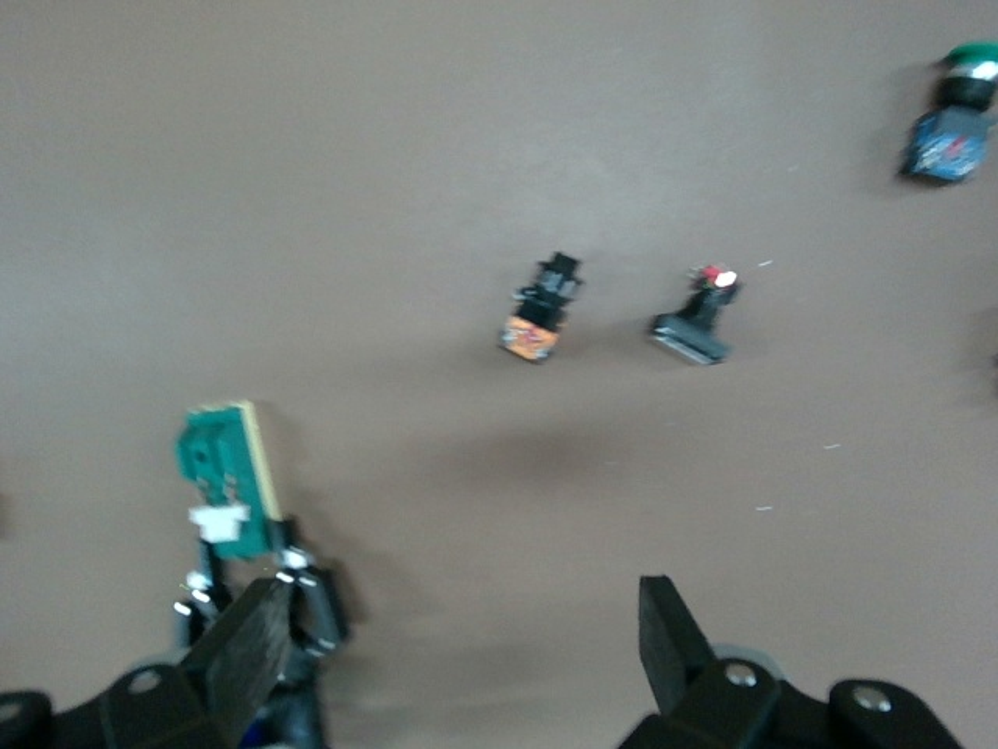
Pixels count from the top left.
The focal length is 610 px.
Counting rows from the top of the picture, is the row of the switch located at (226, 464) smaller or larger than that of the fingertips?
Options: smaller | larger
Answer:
smaller
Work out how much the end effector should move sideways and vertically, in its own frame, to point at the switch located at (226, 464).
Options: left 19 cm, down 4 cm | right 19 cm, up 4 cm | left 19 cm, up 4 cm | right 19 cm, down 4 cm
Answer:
left 19 cm, down 4 cm
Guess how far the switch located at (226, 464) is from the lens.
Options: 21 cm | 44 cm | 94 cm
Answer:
44 cm
